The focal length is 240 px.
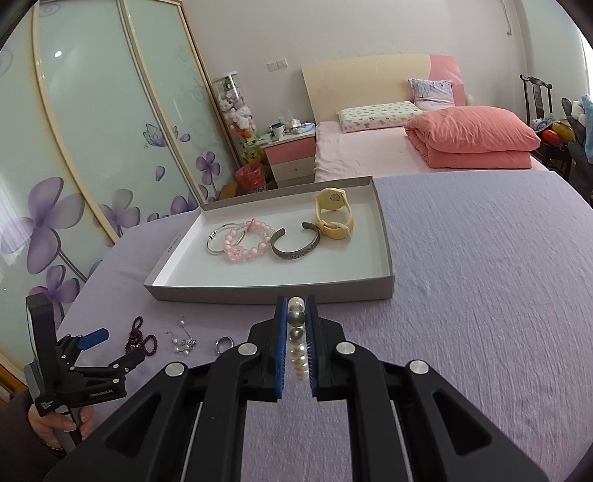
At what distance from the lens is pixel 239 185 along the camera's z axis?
199.5 centimetres

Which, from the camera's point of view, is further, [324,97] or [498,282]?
[324,97]

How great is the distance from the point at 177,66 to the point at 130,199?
4.116 ft

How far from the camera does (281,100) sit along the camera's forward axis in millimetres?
1920

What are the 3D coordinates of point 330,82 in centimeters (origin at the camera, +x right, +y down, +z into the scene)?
(29.2, -137.2, 170.7)

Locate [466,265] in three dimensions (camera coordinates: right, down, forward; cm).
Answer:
(19.1, 2.7, 21.5)

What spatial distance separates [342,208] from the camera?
1.165 feet

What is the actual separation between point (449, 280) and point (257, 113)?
2.268 meters

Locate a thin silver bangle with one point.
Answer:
(216,240)

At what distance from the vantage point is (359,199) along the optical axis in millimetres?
359

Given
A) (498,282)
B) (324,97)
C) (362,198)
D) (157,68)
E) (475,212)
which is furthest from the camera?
(324,97)

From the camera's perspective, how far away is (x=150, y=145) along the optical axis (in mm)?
1213

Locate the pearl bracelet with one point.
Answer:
[297, 342]

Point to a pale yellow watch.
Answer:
(333, 216)

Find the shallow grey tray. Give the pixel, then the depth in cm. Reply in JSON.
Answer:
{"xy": [385, 240], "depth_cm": 24.8}

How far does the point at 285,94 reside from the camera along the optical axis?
1.879 m

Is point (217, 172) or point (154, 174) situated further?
point (217, 172)

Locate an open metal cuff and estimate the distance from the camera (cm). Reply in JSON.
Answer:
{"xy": [295, 247], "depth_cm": 31.5}

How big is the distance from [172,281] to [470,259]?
41.0 cm

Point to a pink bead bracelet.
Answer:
[247, 243]

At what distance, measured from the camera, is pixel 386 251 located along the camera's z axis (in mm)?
238

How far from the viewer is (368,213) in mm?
328

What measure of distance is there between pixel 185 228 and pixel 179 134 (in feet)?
4.842
